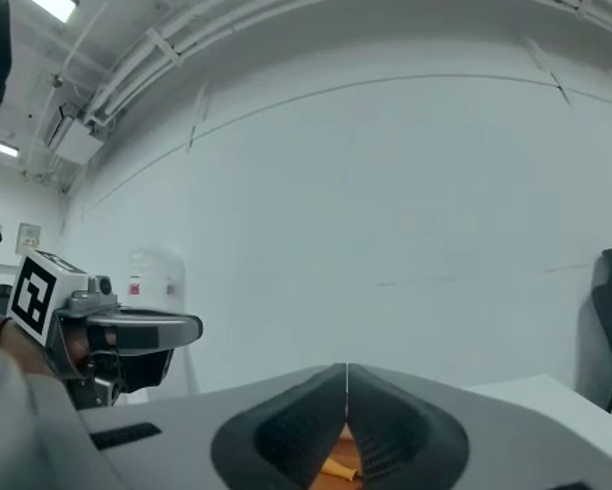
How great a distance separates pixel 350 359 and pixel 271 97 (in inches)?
58.87

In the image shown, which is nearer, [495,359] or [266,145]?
[495,359]

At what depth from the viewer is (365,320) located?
2.524 ft

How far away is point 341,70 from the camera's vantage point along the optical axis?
1.051 metres

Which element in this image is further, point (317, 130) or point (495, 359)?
point (317, 130)

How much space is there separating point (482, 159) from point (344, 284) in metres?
0.816

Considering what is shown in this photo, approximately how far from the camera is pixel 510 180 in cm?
61.8

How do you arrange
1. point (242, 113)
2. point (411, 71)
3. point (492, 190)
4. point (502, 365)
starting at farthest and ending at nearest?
point (242, 113)
point (411, 71)
point (492, 190)
point (502, 365)

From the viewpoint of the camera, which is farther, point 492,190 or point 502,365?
point 492,190

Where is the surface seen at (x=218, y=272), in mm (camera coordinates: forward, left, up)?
(1088, 454, -139)

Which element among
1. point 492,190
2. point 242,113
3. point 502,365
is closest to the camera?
point 502,365

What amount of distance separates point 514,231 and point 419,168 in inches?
18.94

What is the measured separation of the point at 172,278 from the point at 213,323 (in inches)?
15.09

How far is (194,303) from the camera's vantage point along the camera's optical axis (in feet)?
3.705

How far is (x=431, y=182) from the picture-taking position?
2.485ft

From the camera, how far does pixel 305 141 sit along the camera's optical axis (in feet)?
3.368

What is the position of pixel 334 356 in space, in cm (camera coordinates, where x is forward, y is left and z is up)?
(79.0, -10.3, -45.6)

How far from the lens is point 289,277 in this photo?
0.925 m

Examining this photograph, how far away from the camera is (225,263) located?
42.50 inches

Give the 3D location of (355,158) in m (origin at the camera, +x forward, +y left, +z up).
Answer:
(0.905, -0.212, 0.396)

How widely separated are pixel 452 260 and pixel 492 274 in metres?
0.177

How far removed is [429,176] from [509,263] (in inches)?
19.14

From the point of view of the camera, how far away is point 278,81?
121.4 centimetres
